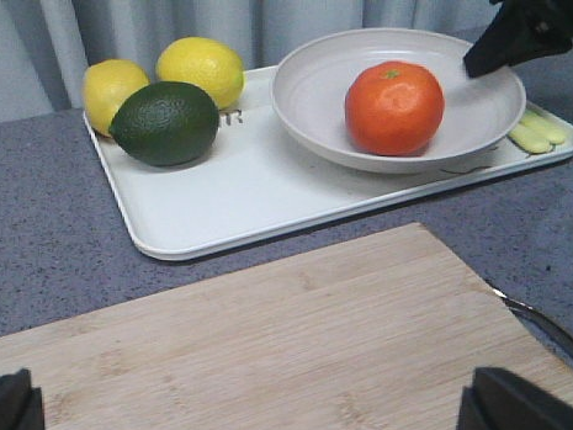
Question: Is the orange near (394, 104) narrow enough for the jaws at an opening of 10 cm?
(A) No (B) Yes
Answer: (B)

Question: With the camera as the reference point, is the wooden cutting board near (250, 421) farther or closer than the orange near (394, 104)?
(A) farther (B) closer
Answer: (B)

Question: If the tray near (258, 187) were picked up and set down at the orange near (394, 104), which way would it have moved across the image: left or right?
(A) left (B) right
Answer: (B)

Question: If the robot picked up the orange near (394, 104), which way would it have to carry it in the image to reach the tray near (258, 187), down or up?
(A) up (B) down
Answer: (B)

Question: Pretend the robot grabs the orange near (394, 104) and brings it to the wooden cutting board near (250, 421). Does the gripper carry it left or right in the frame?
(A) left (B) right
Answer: (A)

